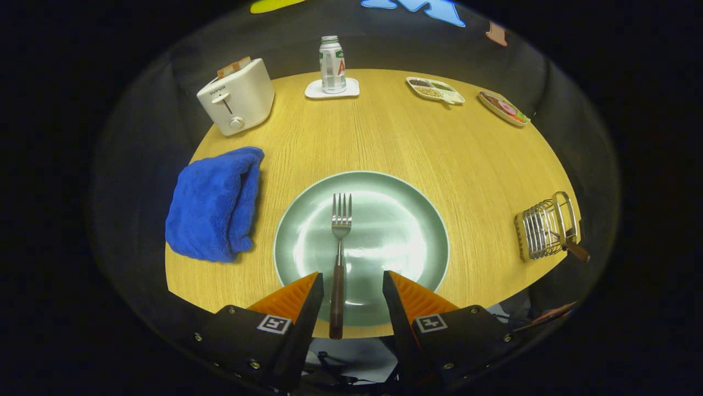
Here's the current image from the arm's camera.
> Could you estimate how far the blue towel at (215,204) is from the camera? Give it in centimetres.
14.6
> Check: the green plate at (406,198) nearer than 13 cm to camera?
No
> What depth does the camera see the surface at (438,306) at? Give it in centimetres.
8.1
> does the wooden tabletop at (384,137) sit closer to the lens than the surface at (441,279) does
No
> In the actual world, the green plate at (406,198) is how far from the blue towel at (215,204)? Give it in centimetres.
22.6
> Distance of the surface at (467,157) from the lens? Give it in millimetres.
275
